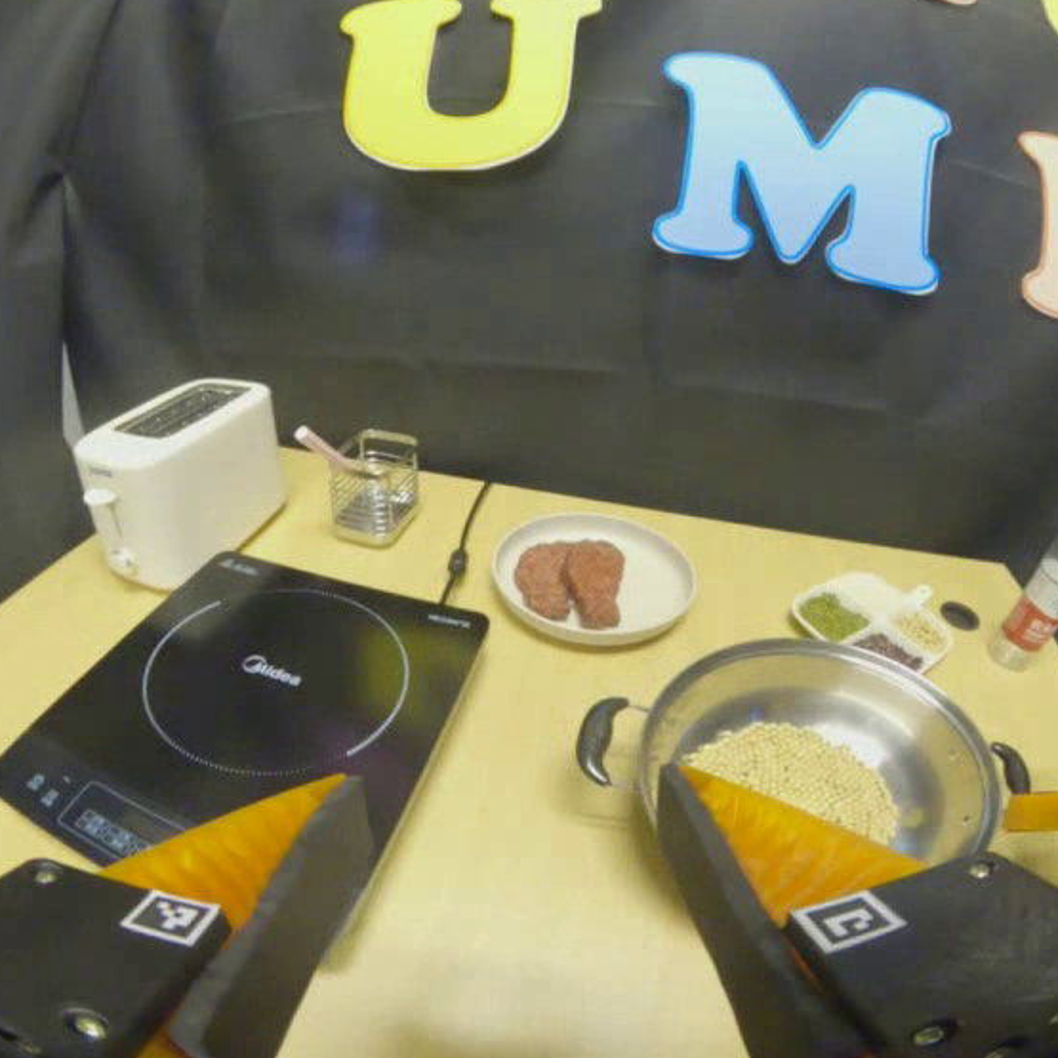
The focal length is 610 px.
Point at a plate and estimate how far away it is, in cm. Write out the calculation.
Location: (660, 584)
Edge pixels: (494, 579), (694, 579)
Size in the image = 694 − 494 = 200 px
Actual size ≈ 21.8 cm
Depth = focal length × actual size ÷ size in the image = 610 × 21.8 ÷ 200 = 66.5 cm
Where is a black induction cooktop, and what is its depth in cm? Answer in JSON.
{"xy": [286, 673], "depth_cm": 43.7}
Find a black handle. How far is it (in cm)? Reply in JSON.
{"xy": [591, 755], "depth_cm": 34.9}
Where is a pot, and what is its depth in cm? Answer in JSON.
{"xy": [830, 689], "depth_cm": 44.8}
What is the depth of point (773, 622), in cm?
59.6
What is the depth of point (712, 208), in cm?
63.0
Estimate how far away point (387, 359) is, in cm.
81.4
